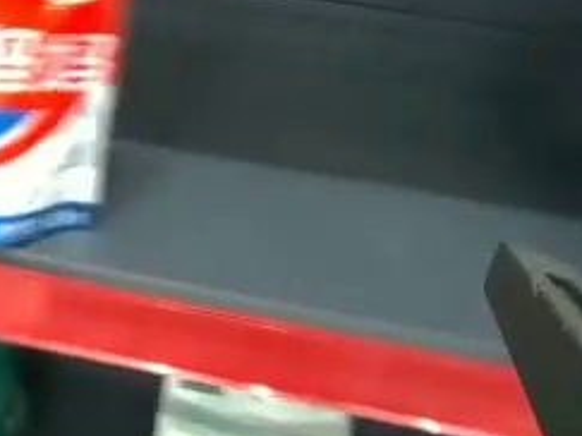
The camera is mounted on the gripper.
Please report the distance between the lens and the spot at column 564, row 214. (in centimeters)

Roughly 51.1 cm from the viewpoint.

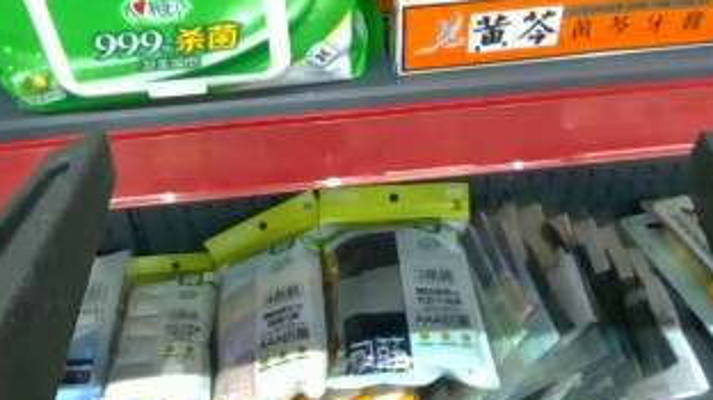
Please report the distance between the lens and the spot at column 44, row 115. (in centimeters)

Roughly 39.7 cm from the viewpoint.

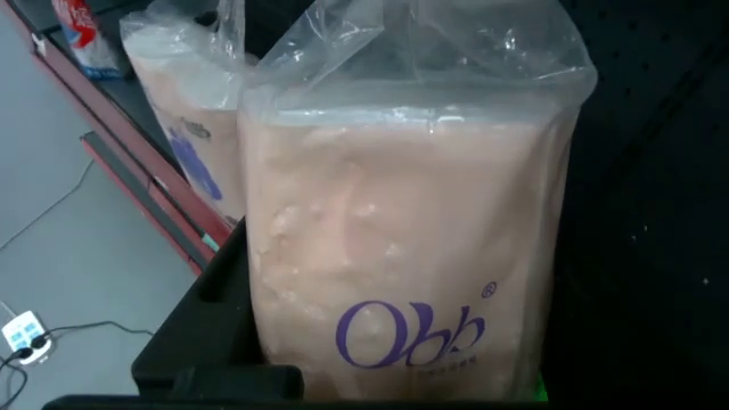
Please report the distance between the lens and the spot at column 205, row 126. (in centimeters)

Roughly 29.3 cm from the viewpoint.

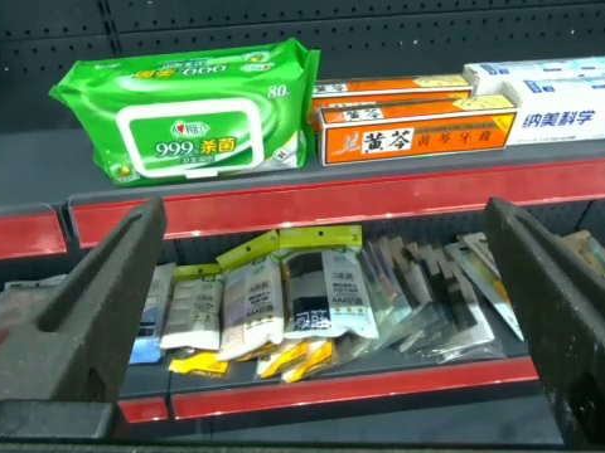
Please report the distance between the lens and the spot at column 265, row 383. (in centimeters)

Roughly 77.3 cm from the viewpoint.

